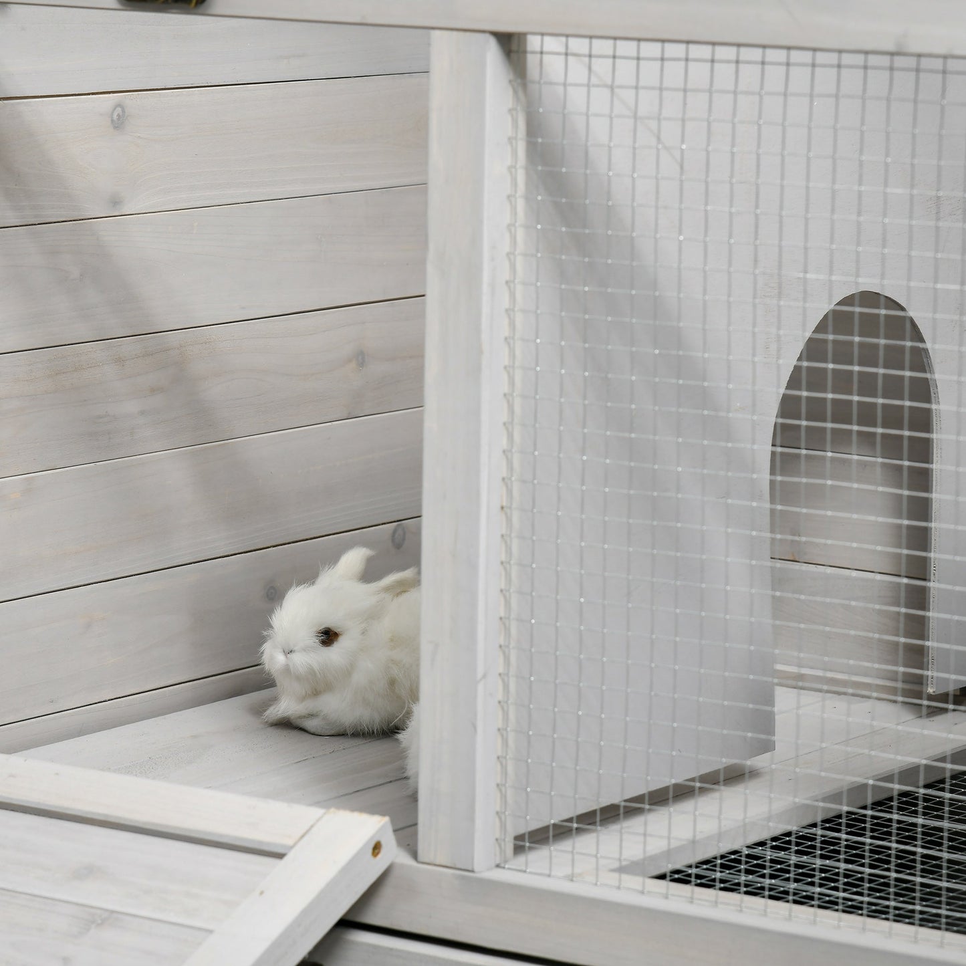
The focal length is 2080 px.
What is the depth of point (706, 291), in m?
1.08
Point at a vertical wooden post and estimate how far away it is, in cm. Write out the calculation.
Pixel: (466, 448)
Edges: (454, 866), (471, 37)
Size in pixels = √((471 − 454)² + (866 − 37)²) = 829 px
Physical size ≈ 39.0 cm
Distance from the camera = focal length × physical size / size in pixels = 2080 × 39.0 / 829 = 97.9 cm
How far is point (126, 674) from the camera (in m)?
1.25
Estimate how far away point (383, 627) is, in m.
1.22
